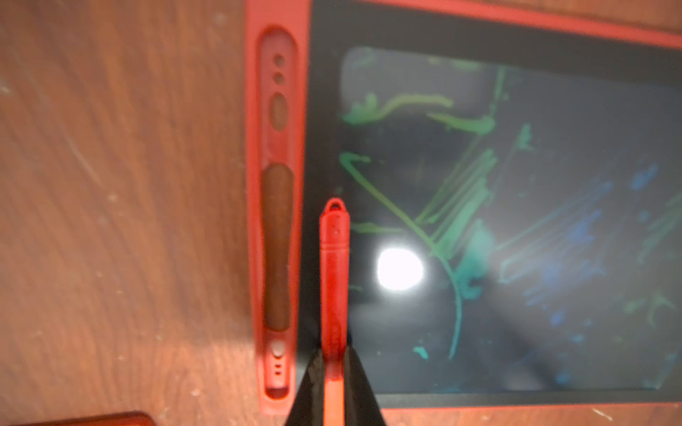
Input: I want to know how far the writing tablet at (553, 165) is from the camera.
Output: 7.5 cm
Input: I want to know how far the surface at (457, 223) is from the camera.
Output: 8.0 cm
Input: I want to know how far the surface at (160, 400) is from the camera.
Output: 10.5 cm
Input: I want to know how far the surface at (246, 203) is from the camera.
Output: 7.7 cm
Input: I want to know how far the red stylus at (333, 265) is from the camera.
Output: 7.8 cm
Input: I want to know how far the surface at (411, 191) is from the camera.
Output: 7.5 cm
